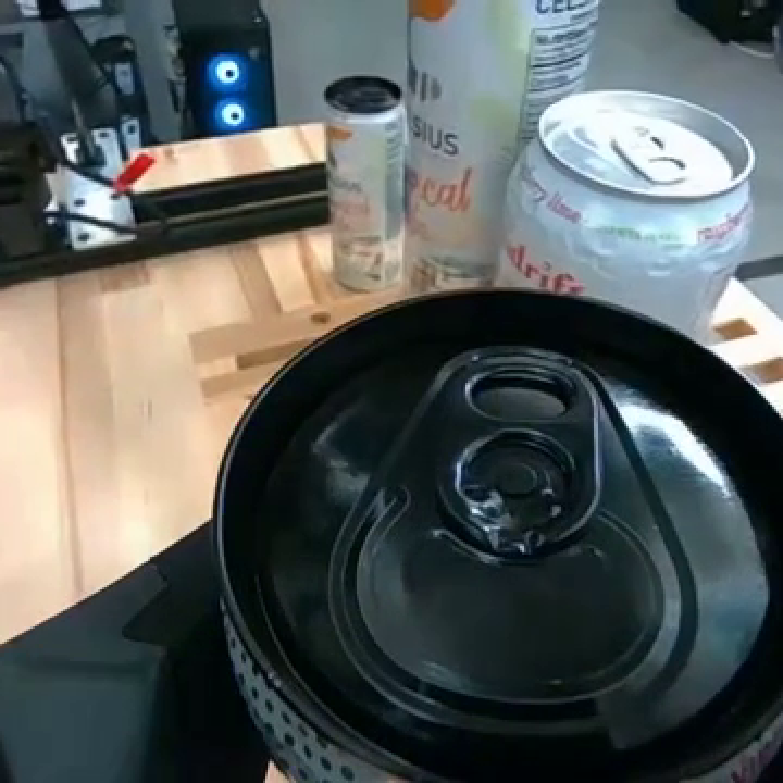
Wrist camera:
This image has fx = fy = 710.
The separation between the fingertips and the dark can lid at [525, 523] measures 0.04 metres.
